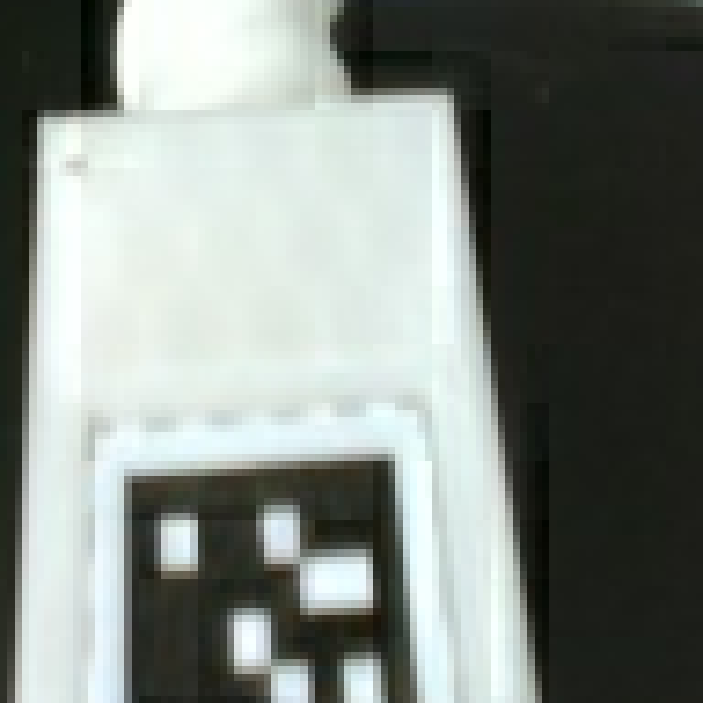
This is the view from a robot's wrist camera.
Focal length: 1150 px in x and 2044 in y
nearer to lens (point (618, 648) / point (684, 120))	point (618, 648)
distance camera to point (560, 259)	8 inches
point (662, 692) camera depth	7 inches
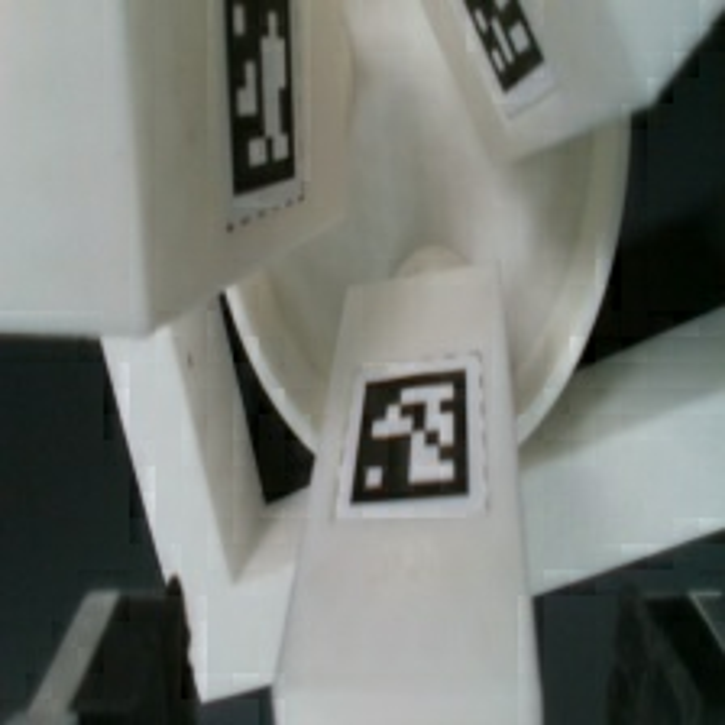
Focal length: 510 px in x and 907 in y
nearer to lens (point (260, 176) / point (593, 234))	point (260, 176)
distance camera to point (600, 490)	5 inches
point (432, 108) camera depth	5 inches
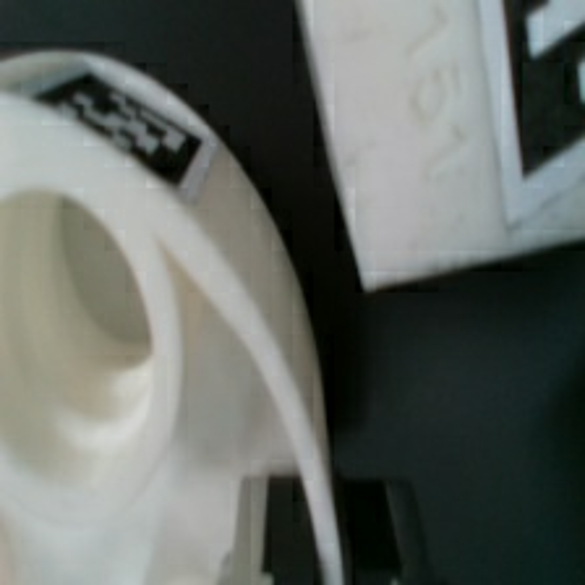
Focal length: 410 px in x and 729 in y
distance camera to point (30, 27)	3 inches
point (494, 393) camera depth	4 inches
